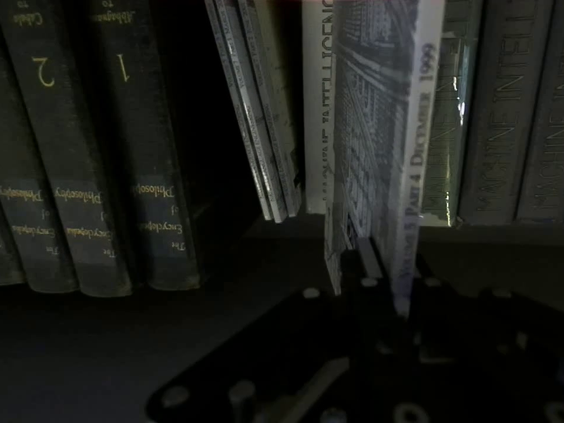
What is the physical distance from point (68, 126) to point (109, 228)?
70 mm

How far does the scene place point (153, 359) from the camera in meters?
0.338

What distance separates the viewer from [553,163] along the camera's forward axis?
293 millimetres

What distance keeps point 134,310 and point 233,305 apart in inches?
3.78

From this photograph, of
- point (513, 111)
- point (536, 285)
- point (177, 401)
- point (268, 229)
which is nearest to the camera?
point (177, 401)

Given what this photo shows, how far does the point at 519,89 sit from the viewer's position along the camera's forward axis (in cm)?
27.3

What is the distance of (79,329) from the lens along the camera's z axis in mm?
383

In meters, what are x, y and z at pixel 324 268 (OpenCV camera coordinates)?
(0.049, 0.064, 0.454)

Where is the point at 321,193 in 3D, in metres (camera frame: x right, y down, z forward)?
(0.033, -0.015, 0.335)

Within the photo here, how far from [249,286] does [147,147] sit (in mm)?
212

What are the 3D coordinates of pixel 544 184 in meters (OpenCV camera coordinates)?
(0.203, -0.021, 0.300)

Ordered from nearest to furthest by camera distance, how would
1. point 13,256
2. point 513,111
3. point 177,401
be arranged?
point 177,401 < point 513,111 < point 13,256

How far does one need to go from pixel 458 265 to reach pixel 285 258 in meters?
0.200

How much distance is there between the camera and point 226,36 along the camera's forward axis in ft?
0.859

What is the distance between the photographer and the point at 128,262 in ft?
0.968

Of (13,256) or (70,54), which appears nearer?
(70,54)

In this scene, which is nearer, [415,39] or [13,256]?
[415,39]

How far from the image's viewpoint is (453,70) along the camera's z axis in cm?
27.7

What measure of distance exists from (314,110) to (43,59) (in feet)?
0.585

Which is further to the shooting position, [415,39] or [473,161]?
[473,161]

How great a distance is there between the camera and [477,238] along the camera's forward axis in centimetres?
48.8

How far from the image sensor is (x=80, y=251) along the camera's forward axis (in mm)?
295

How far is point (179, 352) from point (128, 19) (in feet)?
0.830
